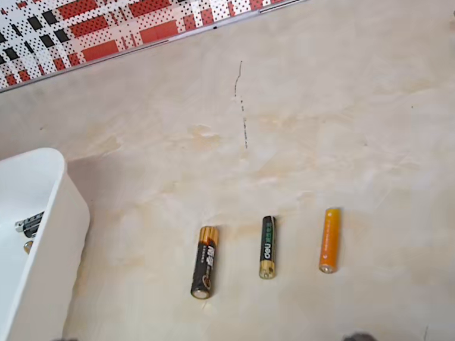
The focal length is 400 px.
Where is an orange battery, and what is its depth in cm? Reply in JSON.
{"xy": [330, 242], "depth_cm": 26.8}
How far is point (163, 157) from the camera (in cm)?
40.5
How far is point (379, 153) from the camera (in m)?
0.313
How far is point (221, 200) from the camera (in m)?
0.338
